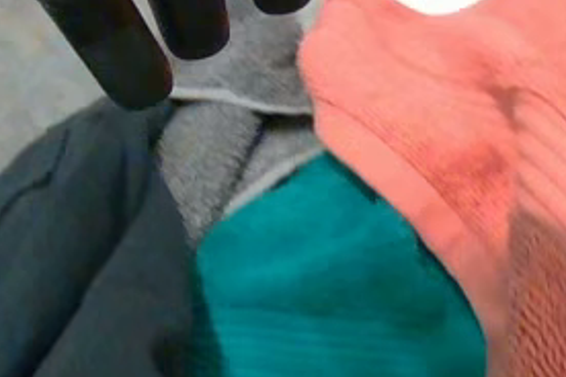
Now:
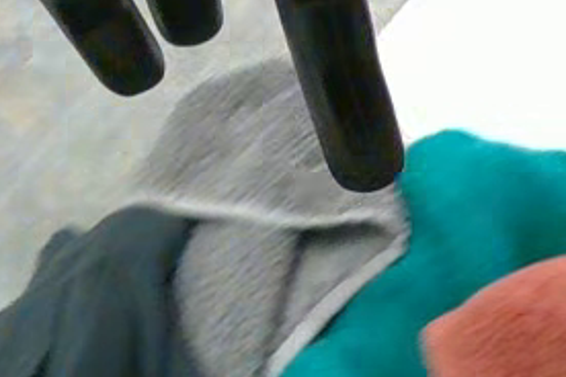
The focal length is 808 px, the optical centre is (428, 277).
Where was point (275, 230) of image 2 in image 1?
[244, 111]
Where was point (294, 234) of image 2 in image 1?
[259, 118]
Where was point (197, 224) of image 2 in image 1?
[181, 104]
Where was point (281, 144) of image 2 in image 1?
[260, 47]
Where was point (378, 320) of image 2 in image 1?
[318, 178]
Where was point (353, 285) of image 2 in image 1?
[301, 159]
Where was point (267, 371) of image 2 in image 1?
[225, 209]
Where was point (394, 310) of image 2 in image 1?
[332, 172]
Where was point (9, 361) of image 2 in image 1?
[17, 177]
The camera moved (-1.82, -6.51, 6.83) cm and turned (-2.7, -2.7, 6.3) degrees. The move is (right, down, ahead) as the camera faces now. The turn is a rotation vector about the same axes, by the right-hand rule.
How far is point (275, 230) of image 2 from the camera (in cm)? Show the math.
In image 1: (244, 111)
Lens distortion: small
Corrected for the turn = (244, 111) rotated by (2.7, 2.7, -6.3) degrees = (263, 92)
Parallax in y = 92 - 230 = -138 px
Pixels from centre = 92 - 277 = -185 px
Depth = (focal length · move down - pixels from centre · move ahead) / parallax = (808 · (-6.51) - (-185) · 6.83) / (-138) = (-5260.08 - (-1263.55)) / (-138) = -3996.53 / (-138) = 29.0 cm
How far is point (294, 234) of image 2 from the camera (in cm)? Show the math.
In image 1: (259, 118)
Lens distortion: small
Corrected for the turn = (259, 118) rotated by (2.7, 2.7, -6.3) degrees = (278, 97)
Parallax in y = 97 - 234 = -137 px
Pixels from centre = 97 - 277 = -180 px
Depth = (focal length · move down - pixels from centre · move ahead) / parallax = (808 · (-6.51) - (-180) · 6.83) / (-137) = (-5260.08 - (-1229.4)) / (-137) = -4030.68 / (-137) = 29.4 cm
